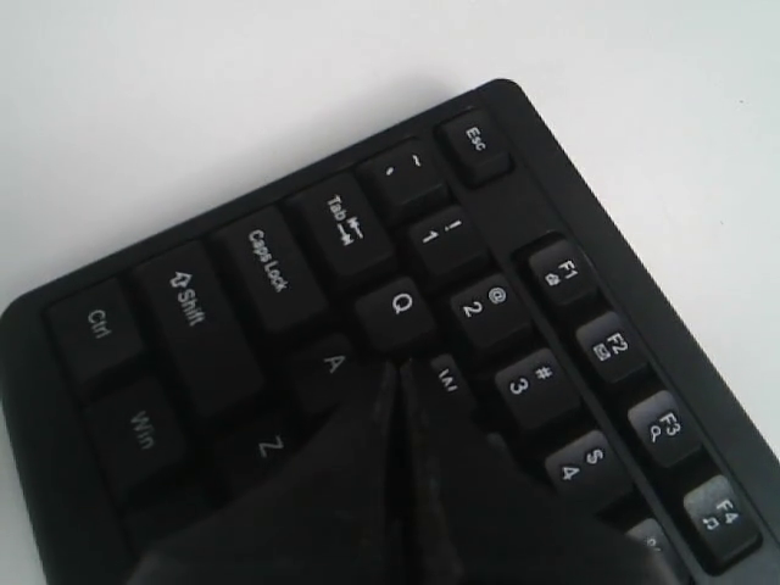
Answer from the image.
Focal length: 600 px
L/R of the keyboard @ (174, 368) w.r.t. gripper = left
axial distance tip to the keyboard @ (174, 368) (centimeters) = 1.1
